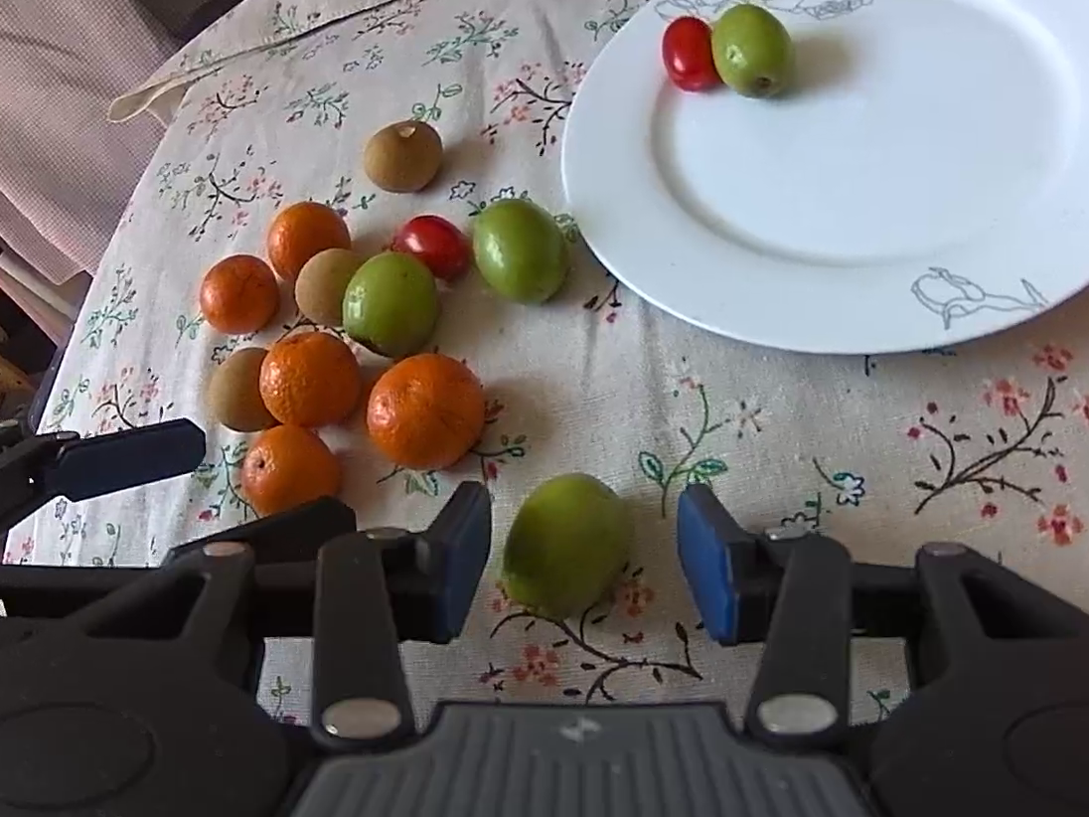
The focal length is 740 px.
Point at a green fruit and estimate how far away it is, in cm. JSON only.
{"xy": [568, 544], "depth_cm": 16.0}
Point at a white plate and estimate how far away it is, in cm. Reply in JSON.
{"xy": [966, 144], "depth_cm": 19.8}
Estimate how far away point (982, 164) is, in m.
0.192
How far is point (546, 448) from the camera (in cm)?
19.9
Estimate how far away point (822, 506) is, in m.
0.167
